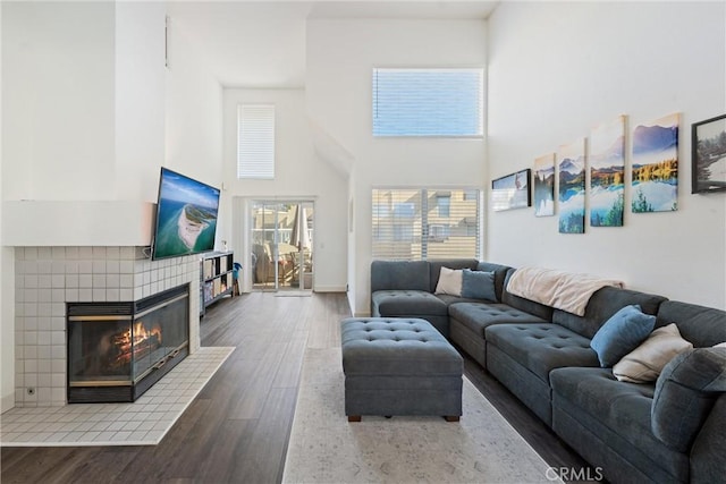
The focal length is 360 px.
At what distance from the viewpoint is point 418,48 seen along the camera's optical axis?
5.46 m

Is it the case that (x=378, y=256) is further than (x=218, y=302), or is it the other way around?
(x=218, y=302)

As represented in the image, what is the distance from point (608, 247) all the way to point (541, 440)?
1.70m

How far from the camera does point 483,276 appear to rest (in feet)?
14.9

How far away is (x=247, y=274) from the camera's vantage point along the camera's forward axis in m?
7.92

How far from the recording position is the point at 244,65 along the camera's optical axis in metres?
6.66

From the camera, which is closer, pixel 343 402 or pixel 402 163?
pixel 343 402

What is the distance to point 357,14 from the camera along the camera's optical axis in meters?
5.26

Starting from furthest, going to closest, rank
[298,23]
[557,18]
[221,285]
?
1. [221,285]
2. [298,23]
3. [557,18]

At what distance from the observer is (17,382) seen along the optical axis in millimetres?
2682

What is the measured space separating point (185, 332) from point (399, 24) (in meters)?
5.17

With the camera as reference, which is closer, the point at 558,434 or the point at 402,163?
the point at 558,434

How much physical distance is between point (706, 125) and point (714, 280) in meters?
0.95

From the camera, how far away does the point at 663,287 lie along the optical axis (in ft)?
8.19

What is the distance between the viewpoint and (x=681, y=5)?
2357mm

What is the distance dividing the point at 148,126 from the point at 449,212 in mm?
4115

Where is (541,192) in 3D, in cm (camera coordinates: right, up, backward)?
(200, 56, -399)

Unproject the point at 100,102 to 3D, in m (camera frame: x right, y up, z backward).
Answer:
(-2.06, 1.09, -2.80)

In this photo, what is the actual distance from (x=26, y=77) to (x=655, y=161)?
4.66 m

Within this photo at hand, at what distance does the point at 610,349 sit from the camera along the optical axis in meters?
2.16

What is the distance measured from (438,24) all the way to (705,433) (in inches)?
225

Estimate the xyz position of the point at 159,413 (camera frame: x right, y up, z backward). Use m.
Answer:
(-1.48, -1.25, -2.61)

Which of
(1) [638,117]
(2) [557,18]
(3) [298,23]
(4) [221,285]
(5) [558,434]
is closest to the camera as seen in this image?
(5) [558,434]
